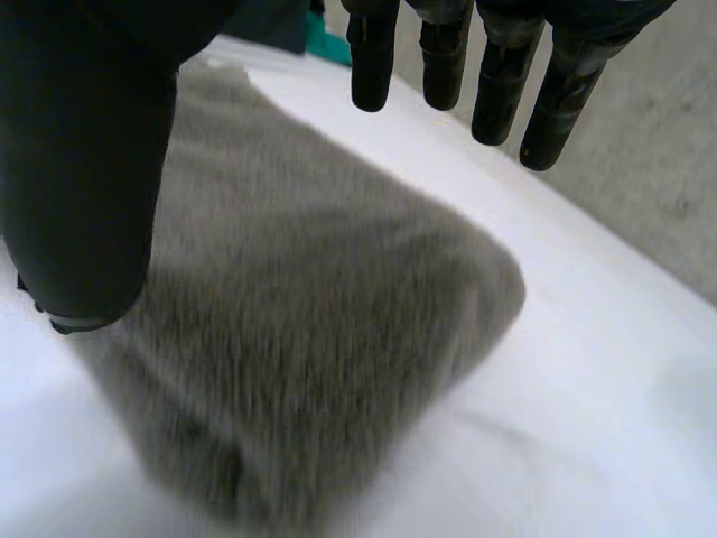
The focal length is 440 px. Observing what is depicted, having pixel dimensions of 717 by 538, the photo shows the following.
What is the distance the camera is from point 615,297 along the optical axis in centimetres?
39.5

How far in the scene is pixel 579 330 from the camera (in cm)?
30.9

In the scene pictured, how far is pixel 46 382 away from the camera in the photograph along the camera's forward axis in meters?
0.127

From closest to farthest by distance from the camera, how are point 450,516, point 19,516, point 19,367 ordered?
point 19,516 → point 19,367 → point 450,516

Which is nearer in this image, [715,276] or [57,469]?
[57,469]

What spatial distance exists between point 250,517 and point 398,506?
0.050 meters

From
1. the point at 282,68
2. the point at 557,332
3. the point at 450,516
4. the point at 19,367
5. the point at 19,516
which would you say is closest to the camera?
the point at 19,516

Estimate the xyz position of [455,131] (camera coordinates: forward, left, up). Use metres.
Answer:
(0.637, -0.146, 0.193)

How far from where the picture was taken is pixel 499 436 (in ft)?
0.630

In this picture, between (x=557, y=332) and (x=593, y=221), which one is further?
(x=593, y=221)

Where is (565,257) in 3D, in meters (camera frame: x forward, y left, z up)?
(0.417, -0.200, 0.008)

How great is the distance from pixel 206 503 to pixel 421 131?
49.5 centimetres

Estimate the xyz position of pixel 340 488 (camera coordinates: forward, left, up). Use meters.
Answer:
(0.141, 0.005, -0.072)

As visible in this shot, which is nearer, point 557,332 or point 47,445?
point 47,445

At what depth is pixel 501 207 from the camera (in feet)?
1.467

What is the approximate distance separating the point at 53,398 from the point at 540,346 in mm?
244

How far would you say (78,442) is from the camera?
11.9 centimetres

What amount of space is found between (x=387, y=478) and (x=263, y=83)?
1.221ft

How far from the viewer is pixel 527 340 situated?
0.266m

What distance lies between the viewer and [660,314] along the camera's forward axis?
41.8cm

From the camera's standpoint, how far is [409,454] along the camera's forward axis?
0.164 m

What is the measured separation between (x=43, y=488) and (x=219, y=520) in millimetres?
44

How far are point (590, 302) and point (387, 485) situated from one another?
28.0cm
